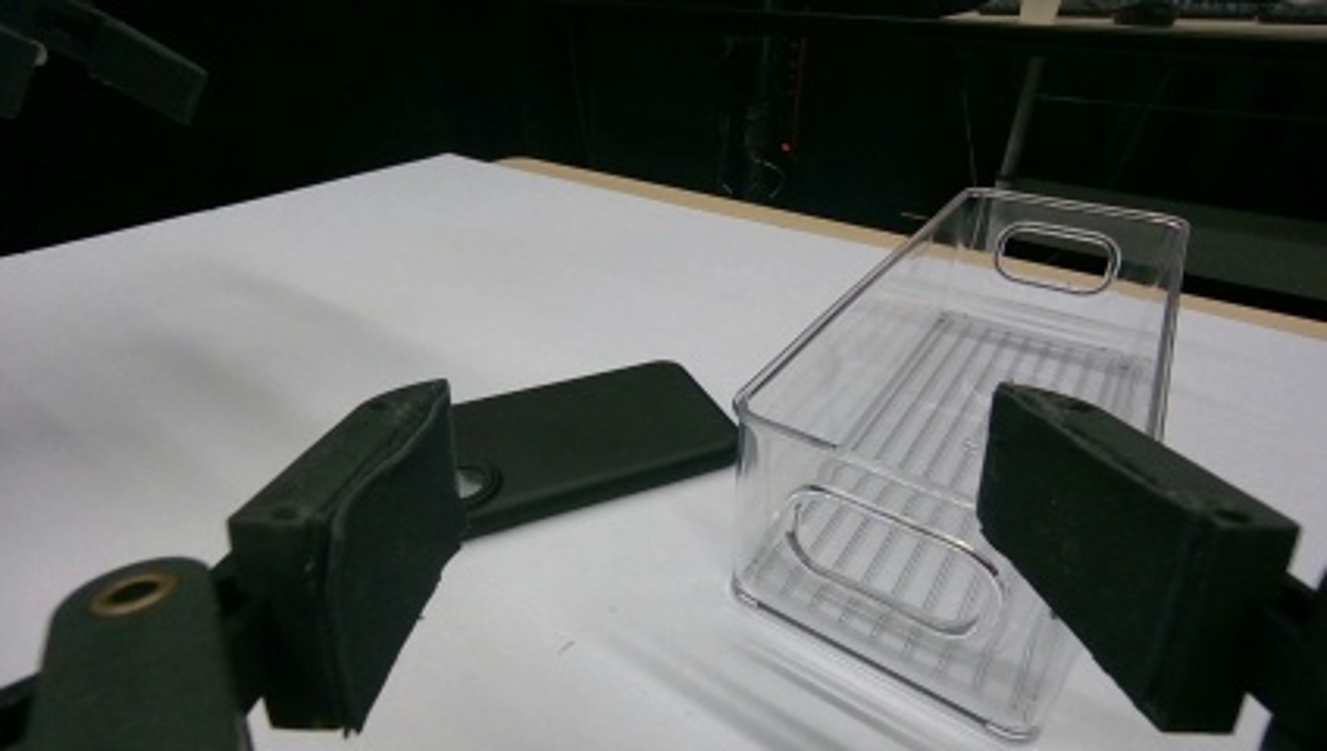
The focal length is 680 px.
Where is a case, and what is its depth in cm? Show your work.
Location: (586, 439)
Opposite edges: (471, 469), (717, 407)
Apparent span = √((717 - 471)² + (469 - 407)²) = 254 px
Actual span ≈ 10.5 cm
Distance = focal length × actual span / apparent span = 680 × 10.5 / 254 = 28.1 cm
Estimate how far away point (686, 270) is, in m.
0.453
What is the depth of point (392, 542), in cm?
7.3
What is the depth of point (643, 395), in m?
0.303
